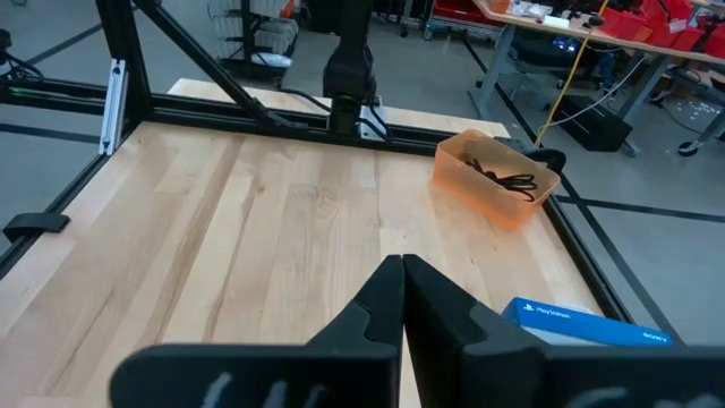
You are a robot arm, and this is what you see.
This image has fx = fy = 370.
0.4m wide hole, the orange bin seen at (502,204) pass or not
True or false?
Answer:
true
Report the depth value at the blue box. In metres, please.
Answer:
The blue box is at a depth of 0.38m.
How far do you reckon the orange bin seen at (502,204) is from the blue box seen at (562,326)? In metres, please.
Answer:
In the real scene, the orange bin seen at (502,204) and the blue box seen at (562,326) are separated by 0.24m, point to point.
